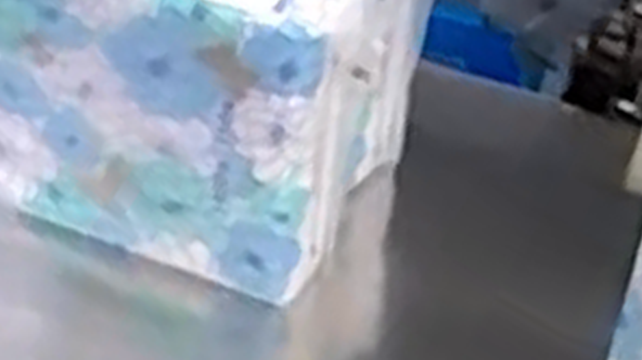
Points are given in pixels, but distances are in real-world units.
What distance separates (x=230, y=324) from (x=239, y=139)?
0.12m

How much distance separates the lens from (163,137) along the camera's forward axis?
726 mm

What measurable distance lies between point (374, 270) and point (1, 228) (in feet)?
0.74

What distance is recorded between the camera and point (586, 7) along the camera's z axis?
3.914 feet

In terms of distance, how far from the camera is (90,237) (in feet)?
2.58

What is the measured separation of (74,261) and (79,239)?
15 millimetres

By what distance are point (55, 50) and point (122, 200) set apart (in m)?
0.09

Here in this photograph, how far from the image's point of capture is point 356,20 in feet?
2.27

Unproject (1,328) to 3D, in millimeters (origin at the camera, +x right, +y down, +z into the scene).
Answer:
(-147, 68, 725)

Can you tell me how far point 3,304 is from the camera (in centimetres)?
73.1

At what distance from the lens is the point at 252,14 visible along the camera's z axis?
670mm

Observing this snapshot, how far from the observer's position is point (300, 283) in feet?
2.50

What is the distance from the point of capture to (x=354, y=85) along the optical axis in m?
0.70

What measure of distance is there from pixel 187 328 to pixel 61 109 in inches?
5.22

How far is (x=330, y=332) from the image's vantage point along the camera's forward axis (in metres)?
0.89

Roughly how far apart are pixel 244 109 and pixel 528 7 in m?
0.59

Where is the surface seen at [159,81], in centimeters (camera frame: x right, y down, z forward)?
(-7.3, -4.4, 70.8)

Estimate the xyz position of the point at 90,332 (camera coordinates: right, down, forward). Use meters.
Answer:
(-0.121, 0.080, 0.828)
